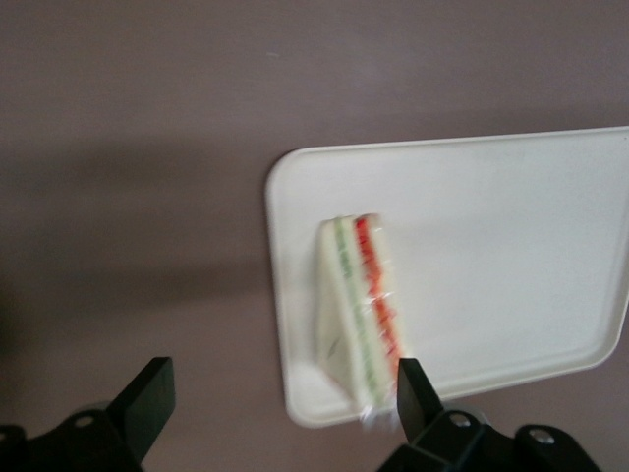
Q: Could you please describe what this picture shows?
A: A wedge-shaped, wrapped sandwich with green and red filling layers rests on a white rectangular tray on a brownish surface, with two black gripper fingers at the bottom edge.
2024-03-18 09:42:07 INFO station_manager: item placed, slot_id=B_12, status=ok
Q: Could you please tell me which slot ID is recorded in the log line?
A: The recorded slot ID is B_12.
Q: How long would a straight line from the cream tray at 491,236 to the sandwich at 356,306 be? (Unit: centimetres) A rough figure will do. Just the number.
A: 15
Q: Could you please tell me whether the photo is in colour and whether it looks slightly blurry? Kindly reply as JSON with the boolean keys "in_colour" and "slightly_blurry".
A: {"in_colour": true, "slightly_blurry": true}
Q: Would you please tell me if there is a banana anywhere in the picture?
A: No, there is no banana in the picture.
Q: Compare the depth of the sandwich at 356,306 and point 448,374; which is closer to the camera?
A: sandwich at 356,306
